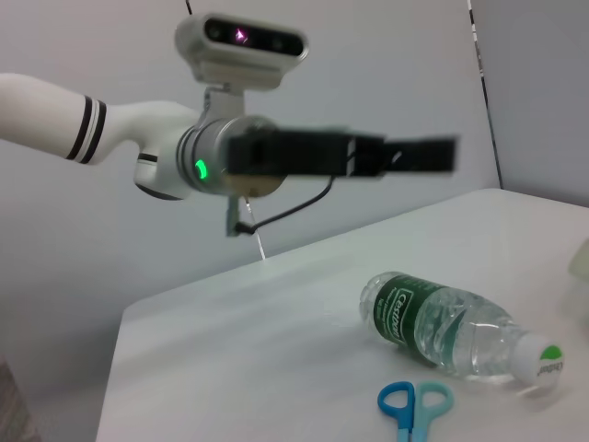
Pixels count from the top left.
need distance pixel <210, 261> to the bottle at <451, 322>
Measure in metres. It's about 0.501 meters.
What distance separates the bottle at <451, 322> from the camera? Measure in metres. Its depth is about 0.404 meters.
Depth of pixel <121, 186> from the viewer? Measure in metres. 0.784 meters from the camera.
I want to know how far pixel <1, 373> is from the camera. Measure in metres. The depth is 2.464 meters.
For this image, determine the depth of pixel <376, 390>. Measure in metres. Approximately 0.430 meters.
